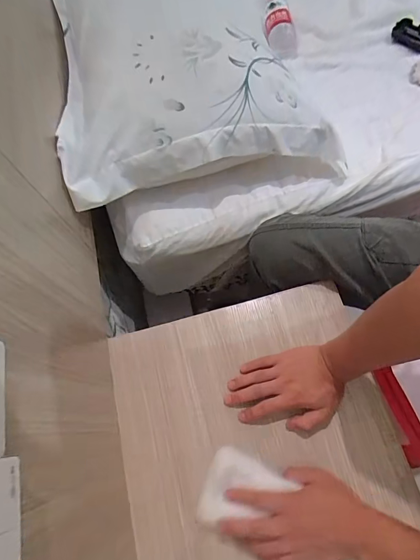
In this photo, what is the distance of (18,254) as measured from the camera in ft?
1.181

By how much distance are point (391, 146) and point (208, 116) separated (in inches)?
14.98

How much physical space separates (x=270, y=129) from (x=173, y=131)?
5.97 inches

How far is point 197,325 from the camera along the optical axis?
556mm

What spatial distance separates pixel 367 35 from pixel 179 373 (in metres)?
0.843

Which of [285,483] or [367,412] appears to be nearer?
[285,483]

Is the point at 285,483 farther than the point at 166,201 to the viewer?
No

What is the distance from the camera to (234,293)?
104.5cm

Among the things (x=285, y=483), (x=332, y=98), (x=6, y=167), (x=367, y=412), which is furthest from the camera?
(x=332, y=98)

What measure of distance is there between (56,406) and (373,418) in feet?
1.411

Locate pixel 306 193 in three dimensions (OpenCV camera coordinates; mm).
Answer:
(172, -152, 596)

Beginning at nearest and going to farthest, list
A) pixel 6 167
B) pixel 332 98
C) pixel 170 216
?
pixel 6 167
pixel 170 216
pixel 332 98

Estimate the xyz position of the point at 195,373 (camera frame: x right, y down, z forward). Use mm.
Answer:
(-20, 146, 540)

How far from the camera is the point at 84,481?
1.237 ft

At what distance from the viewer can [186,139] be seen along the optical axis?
1.733ft

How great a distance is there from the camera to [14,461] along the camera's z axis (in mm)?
253

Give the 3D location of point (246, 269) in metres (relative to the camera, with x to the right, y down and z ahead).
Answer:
(0.086, -0.025, 0.796)

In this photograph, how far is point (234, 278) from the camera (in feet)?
2.658

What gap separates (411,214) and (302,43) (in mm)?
451

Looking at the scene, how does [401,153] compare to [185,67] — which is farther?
[401,153]

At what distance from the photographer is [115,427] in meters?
0.480

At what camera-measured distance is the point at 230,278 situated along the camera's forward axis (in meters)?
0.801

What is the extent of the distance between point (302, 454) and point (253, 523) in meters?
0.133
